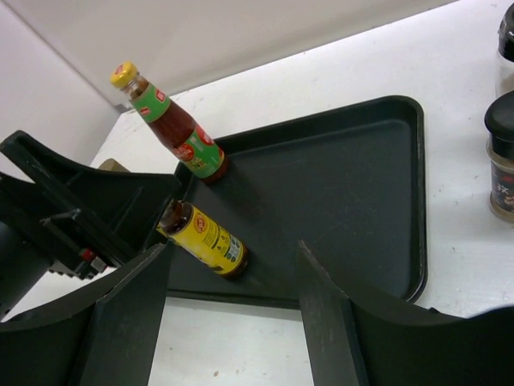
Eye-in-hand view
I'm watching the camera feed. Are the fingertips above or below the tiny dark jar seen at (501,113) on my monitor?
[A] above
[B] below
B
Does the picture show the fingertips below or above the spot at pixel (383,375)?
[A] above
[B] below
A
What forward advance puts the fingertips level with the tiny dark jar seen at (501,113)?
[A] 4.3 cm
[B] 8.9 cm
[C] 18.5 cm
B
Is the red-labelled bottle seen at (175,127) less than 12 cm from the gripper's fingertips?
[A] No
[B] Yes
A
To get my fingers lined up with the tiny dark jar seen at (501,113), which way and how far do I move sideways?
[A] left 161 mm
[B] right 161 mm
B
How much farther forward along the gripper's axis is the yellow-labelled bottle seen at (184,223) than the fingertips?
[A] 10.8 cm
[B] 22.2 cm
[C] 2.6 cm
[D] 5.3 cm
A
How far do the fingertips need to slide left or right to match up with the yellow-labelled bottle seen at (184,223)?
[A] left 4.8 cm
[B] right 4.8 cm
A
